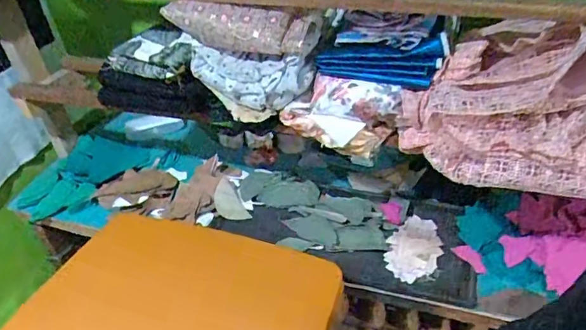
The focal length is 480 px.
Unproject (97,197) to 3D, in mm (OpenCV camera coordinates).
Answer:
(-446, 73, 1100)

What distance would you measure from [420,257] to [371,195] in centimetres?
20.7

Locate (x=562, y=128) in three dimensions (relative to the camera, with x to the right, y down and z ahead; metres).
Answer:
(0.357, -0.048, 0.637)

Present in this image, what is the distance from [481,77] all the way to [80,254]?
0.69m

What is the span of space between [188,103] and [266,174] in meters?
0.29

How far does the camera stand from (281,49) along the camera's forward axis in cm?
73.6

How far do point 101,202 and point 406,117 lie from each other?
715mm

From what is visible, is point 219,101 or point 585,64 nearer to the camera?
point 585,64

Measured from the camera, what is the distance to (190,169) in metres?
1.19

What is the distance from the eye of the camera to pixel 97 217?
1060 millimetres

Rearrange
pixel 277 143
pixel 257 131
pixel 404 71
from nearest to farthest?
pixel 404 71
pixel 257 131
pixel 277 143

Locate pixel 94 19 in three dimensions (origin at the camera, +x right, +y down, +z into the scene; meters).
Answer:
(-0.517, -0.378, 1.253)

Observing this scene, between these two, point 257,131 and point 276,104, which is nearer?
point 276,104

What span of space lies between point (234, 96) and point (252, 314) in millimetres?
373

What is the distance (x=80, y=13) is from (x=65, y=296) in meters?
0.78

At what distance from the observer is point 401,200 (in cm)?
102.3

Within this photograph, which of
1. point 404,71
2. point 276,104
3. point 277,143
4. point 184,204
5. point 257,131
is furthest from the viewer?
point 277,143

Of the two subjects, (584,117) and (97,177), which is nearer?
(584,117)

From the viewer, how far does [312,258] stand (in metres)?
0.82

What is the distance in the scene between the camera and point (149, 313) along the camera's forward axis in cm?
81.5

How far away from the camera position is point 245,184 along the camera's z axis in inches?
42.45

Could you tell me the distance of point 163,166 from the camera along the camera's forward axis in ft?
3.85

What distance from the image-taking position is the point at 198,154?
4.246ft
